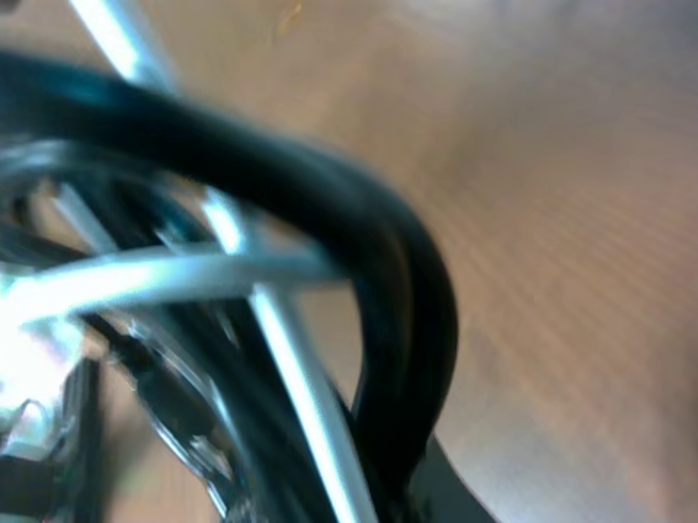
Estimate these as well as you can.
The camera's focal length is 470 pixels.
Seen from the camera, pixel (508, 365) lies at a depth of 26 cm.
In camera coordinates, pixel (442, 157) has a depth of 38 cm.
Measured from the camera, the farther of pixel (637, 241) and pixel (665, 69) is pixel (665, 69).
